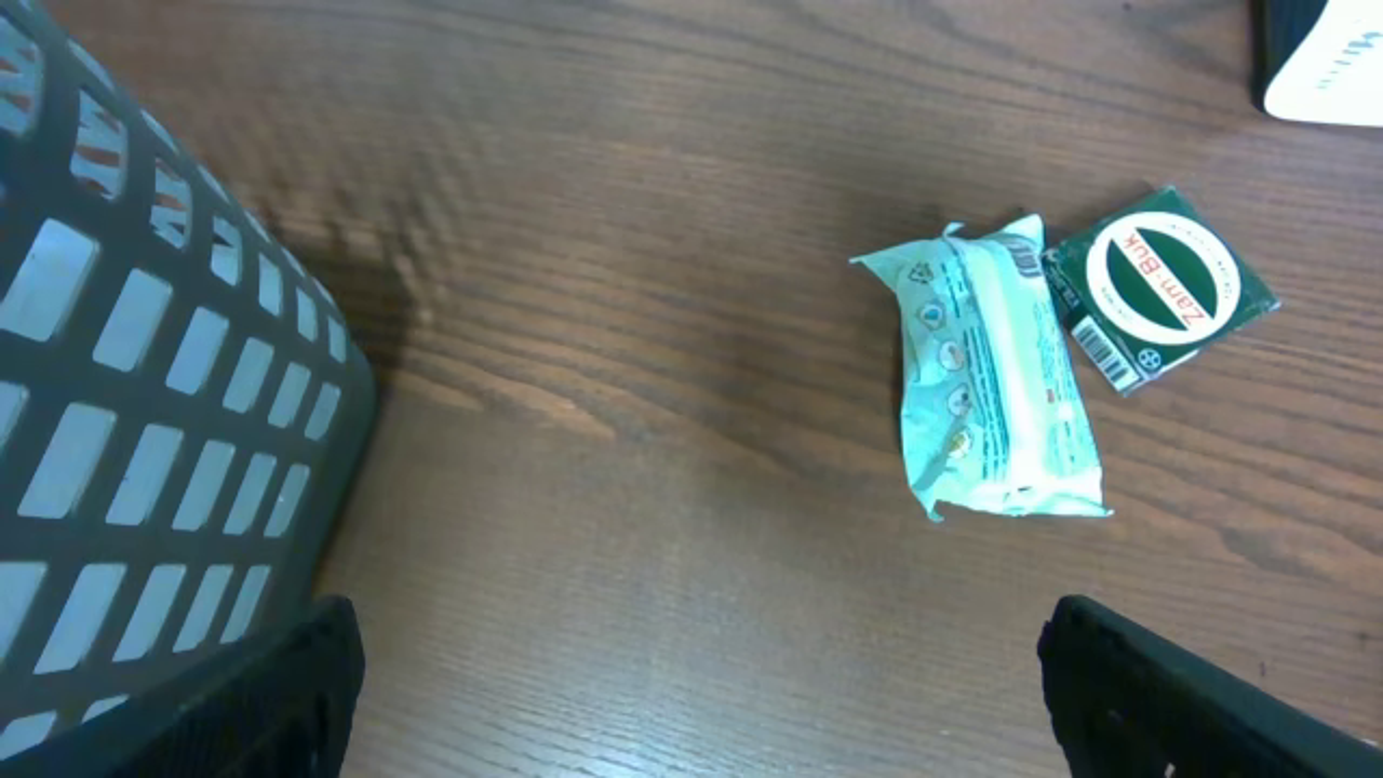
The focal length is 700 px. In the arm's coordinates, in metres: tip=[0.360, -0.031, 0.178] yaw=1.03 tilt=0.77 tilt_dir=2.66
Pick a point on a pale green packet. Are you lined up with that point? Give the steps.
Pale green packet: at (995, 374)
Going straight down, the gripper lands at: (722, 625)
Error right in the image ~ 0.101 m
Error up in the image ~ 0.088 m
Image right, in the arm's axes = (cos(yaw), sin(yaw)) = (cos(1.03), sin(1.03)) = (0.515, 0.857)
Image up, in the arm's axes = (-sin(yaw), cos(yaw)) = (-0.857, 0.515)
Move = error right * image right + error up * image up = 0.101 * (0.515, 0.857) + 0.088 * (-0.857, 0.515) = (-0.023, 0.132) m
New position = tip + move = (0.360, -0.031) + (-0.023, 0.132) = (0.337, 0.101) m
Length of the move = sqrt((-0.023)**2 + 0.132**2) = 0.134 m
Lined up (within 0.02 m)? 0.134 >= 0.02, so no
